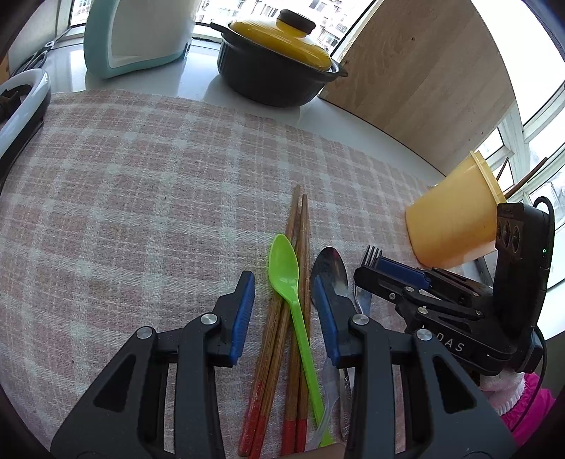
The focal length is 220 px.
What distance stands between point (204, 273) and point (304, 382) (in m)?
0.10

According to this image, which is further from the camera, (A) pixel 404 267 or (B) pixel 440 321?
(A) pixel 404 267

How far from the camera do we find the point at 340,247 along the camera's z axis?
0.19m

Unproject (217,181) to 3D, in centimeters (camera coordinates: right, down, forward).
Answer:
(-5.1, -3.2, 16.2)

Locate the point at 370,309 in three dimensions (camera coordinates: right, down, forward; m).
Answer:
(0.078, 0.078, 0.172)

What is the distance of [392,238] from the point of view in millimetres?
234

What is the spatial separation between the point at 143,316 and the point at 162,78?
0.26m

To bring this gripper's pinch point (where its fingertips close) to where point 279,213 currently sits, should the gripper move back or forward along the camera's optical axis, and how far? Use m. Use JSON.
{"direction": "forward", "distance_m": 0.044}

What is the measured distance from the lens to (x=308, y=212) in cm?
18.9

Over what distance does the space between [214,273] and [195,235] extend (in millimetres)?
28

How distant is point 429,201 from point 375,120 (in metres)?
0.24

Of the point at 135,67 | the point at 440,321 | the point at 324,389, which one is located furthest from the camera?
the point at 135,67

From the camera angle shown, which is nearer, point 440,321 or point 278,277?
point 440,321

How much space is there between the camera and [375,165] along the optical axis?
298 mm

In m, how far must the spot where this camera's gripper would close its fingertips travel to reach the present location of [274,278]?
0.005

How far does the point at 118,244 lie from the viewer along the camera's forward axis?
0.11m

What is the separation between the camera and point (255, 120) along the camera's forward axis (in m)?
0.22

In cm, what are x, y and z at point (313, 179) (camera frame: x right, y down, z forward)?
(3.1, -4.3, 21.3)

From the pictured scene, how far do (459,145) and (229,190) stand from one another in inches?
25.61

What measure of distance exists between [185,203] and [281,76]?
171 millimetres

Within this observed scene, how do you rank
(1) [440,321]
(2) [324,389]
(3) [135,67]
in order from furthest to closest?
(3) [135,67]
(2) [324,389]
(1) [440,321]

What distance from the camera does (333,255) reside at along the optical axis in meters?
0.16

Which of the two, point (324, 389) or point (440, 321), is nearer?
point (440, 321)

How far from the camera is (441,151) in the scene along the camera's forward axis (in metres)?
0.47

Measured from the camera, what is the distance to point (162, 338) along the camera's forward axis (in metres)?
0.07

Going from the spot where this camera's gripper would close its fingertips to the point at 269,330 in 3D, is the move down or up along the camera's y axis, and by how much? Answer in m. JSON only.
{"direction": "down", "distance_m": 0.033}

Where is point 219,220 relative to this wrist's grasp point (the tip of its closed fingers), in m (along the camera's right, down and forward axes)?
(-0.044, -0.036, 0.017)
